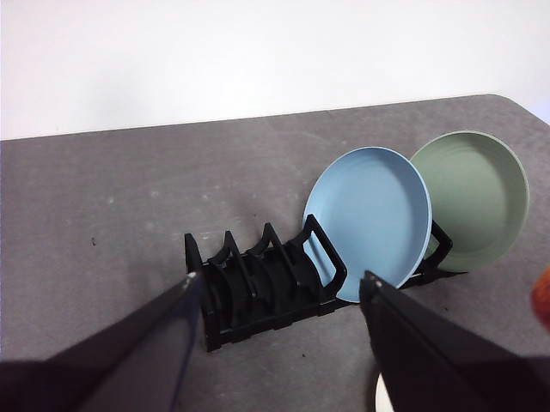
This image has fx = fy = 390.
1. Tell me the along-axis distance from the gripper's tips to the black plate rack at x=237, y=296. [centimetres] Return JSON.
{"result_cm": 31}
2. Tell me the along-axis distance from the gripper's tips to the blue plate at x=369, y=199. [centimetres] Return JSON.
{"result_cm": 38}
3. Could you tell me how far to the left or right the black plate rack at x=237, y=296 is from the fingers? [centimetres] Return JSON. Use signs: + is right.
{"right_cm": -6}
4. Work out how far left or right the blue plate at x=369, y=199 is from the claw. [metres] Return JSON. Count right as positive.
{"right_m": 0.12}
